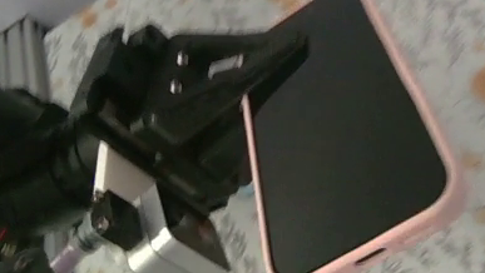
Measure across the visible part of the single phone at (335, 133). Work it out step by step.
True size ≈ 7.4 cm
Edge pixels: (253, 176), (419, 90)
Size in the image = sqrt((419 - 253)^2 + (176 - 90)^2) = 187 px
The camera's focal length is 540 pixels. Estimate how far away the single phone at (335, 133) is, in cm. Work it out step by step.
Distance = focal length * true size / size in the image = 540 * 7.4 / 187 = 21.4 cm
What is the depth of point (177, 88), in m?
0.26
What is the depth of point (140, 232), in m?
0.22
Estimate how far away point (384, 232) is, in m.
0.17
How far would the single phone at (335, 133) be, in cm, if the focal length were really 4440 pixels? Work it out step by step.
Distance = focal length * true size / size in the image = 4440 * 7.4 / 187 = 175.7 cm
